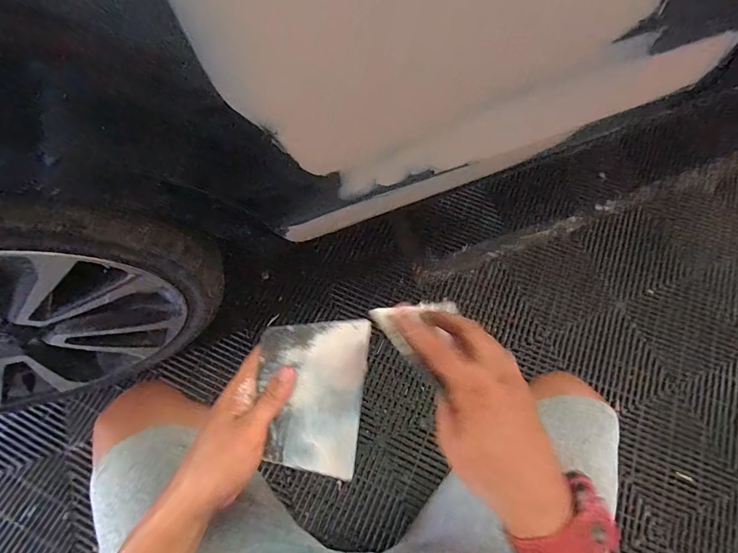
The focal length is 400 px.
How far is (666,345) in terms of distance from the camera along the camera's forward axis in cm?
89.6

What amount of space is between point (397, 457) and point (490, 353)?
0.564m

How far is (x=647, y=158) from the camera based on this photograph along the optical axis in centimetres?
103.2

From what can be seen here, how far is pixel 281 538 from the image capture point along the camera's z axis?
0.511 metres

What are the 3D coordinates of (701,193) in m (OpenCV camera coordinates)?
(0.852, -0.212, 1.037)

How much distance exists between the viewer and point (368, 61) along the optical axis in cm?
47.1

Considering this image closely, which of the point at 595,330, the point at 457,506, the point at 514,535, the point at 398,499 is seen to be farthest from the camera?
the point at 595,330

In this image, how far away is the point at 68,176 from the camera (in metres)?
0.427

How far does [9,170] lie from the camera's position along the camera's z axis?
38.8 centimetres

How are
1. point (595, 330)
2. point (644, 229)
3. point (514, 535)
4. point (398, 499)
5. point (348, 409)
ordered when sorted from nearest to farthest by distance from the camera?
point (514, 535), point (348, 409), point (398, 499), point (595, 330), point (644, 229)

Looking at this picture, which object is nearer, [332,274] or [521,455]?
[521,455]

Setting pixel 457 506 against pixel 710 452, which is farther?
pixel 710 452

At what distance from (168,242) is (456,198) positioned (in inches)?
27.05

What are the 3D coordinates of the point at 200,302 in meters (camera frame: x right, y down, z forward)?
(-0.288, 0.045, 0.691)

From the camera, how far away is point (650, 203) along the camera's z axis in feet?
3.371

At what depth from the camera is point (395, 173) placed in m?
0.581

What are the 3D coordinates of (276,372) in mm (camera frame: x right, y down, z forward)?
(-85, 87, 369)

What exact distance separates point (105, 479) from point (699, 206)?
4.392ft

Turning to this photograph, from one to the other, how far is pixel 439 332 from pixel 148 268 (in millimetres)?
427

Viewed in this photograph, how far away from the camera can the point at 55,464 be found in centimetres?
79.6

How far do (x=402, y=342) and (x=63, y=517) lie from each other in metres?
0.850

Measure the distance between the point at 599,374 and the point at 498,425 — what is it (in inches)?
27.94
